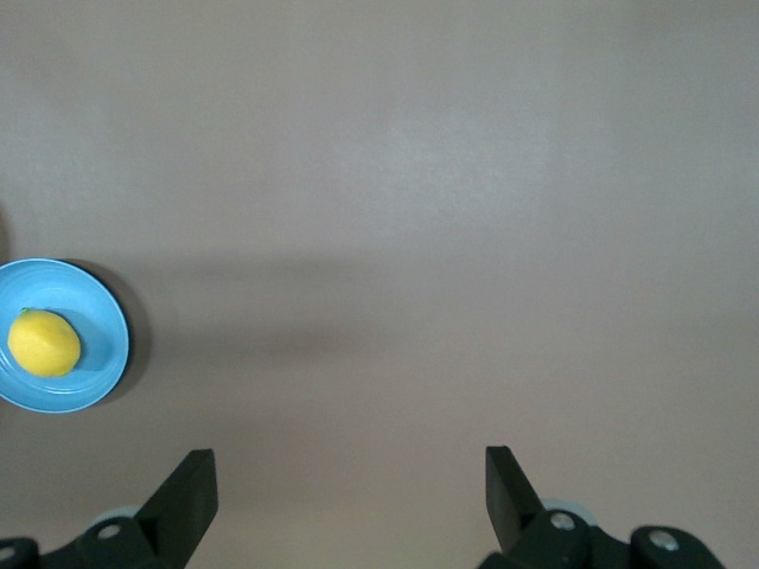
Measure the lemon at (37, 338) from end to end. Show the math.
Actual span ~ 8.0 cm
Endpoints: (15, 322), (73, 366)
Apparent span = sqrt((73 - 15)**2 + (366 - 322)**2) = 73 px
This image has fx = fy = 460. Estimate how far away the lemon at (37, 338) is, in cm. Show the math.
Depth = focal length * actual span / apparent span = 460 * 8.0 / 73 = 50.4 cm
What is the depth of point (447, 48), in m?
0.54
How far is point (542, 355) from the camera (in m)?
0.60
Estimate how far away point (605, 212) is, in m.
0.58
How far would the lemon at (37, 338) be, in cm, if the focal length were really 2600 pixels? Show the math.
Depth = focal length * actual span / apparent span = 2600 * 8.0 / 73 = 284.9 cm
